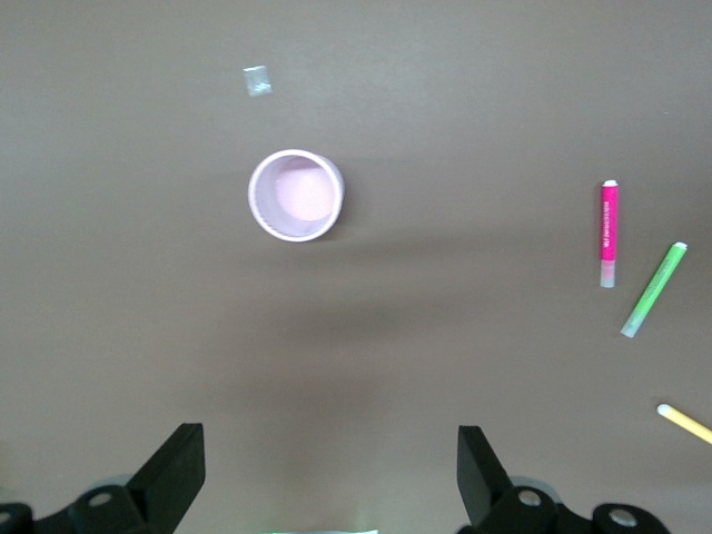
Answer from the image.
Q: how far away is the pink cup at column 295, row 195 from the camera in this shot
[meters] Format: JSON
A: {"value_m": 0.51}
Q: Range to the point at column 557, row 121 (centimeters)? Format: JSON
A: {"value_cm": 49}
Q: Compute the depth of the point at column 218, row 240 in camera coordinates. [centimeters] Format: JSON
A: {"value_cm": 53}
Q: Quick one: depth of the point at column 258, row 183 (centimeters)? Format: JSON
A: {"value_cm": 43}
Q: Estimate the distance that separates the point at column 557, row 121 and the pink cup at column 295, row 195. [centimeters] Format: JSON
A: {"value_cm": 32}
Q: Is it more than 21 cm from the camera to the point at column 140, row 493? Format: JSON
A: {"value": false}
